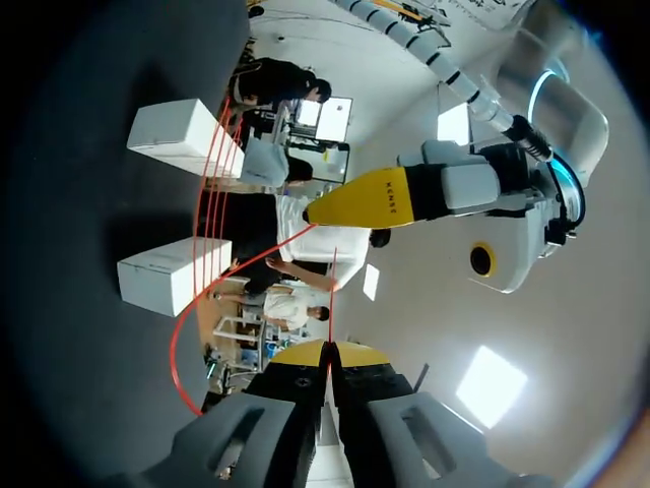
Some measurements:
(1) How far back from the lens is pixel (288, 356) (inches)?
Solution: around 3.3 inches
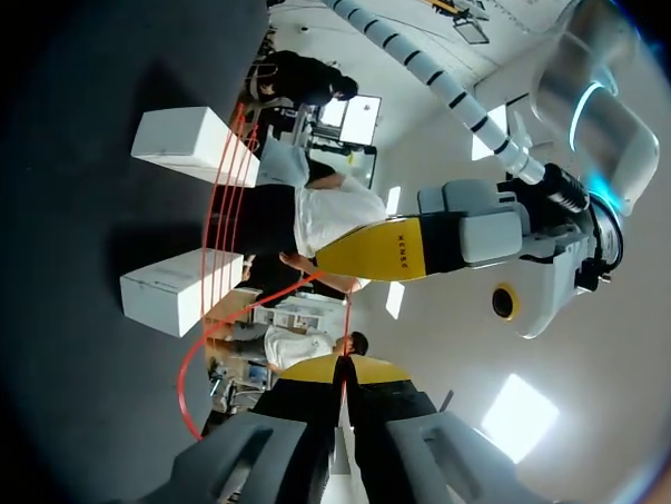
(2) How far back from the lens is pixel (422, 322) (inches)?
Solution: around 112.5 inches
